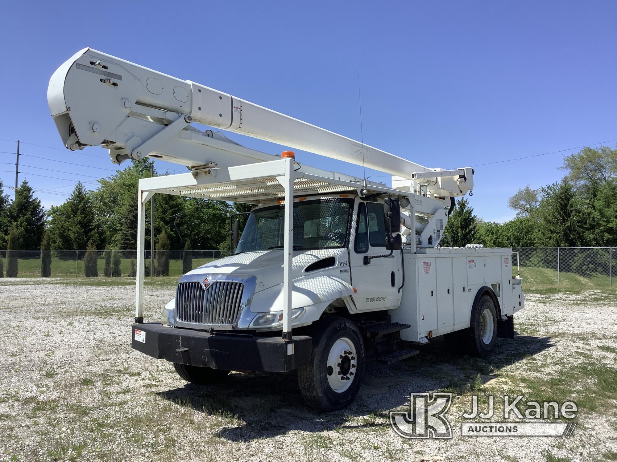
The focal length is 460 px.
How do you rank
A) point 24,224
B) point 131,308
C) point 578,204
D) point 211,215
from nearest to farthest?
point 131,308, point 578,204, point 24,224, point 211,215

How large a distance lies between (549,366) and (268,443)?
5.31 metres

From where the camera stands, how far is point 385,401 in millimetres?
5809

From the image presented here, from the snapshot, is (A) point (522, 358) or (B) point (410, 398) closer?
(B) point (410, 398)

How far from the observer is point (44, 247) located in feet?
123

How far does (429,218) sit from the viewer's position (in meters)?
8.71

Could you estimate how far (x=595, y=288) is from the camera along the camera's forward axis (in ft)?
76.1

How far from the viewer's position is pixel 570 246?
3192 cm

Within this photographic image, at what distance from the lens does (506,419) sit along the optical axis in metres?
5.22

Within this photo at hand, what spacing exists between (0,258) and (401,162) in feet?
103

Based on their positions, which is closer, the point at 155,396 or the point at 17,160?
the point at 155,396

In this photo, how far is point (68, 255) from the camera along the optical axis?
31.4m

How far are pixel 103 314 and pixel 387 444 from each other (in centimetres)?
1128

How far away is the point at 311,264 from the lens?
566 cm

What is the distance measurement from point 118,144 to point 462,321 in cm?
609

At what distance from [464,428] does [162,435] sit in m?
3.18

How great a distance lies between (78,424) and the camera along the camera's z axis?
5039 mm

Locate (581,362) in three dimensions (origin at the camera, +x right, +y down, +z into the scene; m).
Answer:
(4.65, 2.24, 7.88)

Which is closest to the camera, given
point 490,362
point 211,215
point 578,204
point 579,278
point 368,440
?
point 368,440

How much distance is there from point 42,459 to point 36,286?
904 inches

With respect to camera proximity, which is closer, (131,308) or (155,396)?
(155,396)

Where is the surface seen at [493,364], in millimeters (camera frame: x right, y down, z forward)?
(3145, 2280, 7859)

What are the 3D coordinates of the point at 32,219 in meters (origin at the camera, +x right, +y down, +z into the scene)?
(-27.46, -1.12, 46.03)
